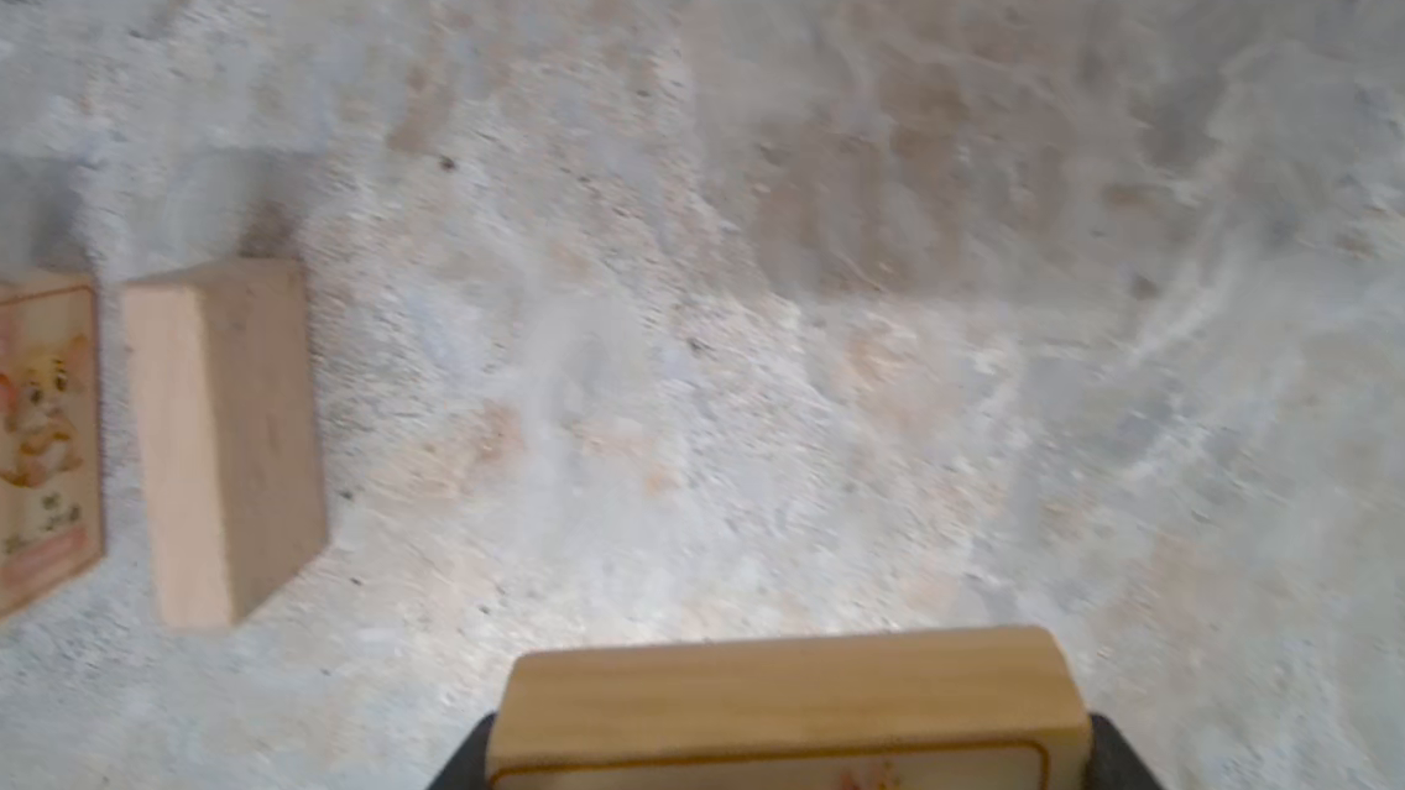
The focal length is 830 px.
Which of the image's two halves, left or right, should you print if you want the tan wood block at [217, 331] in the print?
left
Pushing the tan wood block at [217, 331] rightward: does that bring it nearer the image centre?
yes
